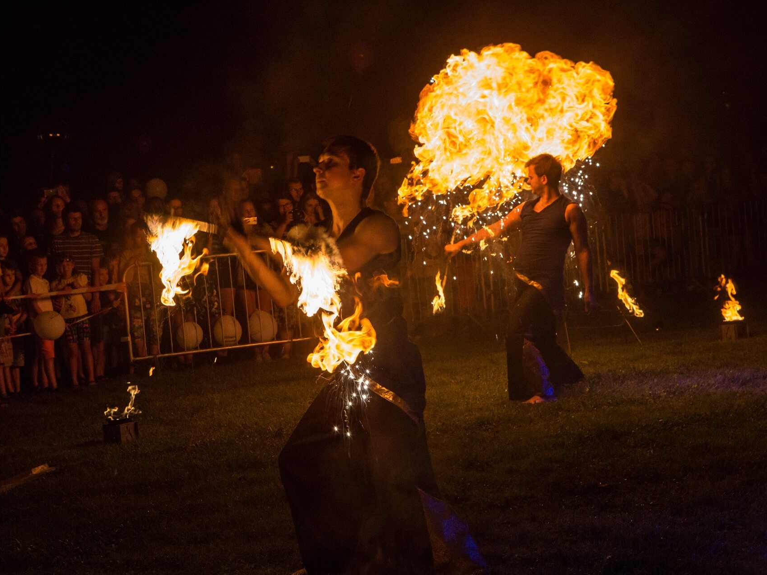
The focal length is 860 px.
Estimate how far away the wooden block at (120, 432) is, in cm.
713.7
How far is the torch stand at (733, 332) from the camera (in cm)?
1001.6
